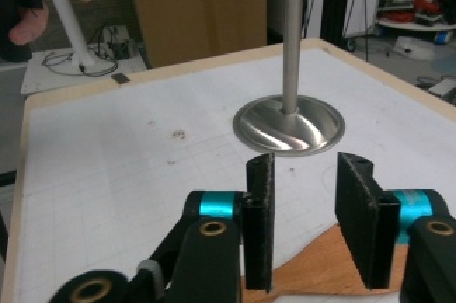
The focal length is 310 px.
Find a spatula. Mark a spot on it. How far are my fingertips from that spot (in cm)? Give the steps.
Where the fingertips would meet: pixel (298, 191), depth ≈ 11.2 cm
Spatula: pixel (322, 270), depth ≈ 23.0 cm
Forward = object depth - fingertip depth = 23.0 - 11.2 = 11.8 cm
Right of the fingertips ≈ 2.7 cm
Down from the fingertips ≈ 6.8 cm
Straight-line distance = √(forward² + right² + down²) = √(11.8² + 2.7² + 6.8²) = 13.9 cm
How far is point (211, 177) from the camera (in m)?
0.32
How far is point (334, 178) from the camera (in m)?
0.32
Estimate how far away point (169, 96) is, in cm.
46.8
